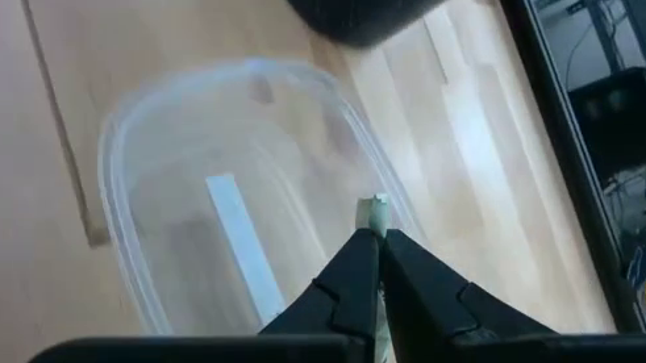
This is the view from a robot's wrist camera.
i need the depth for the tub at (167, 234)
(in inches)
About 6.1 in.
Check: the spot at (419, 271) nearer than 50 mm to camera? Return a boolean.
False
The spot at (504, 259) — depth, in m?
About 0.278 m.
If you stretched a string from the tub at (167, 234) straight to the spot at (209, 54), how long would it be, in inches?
About 3.2 in.
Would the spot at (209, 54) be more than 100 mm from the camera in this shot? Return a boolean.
True
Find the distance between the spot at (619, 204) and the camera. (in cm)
About 234.5 cm.
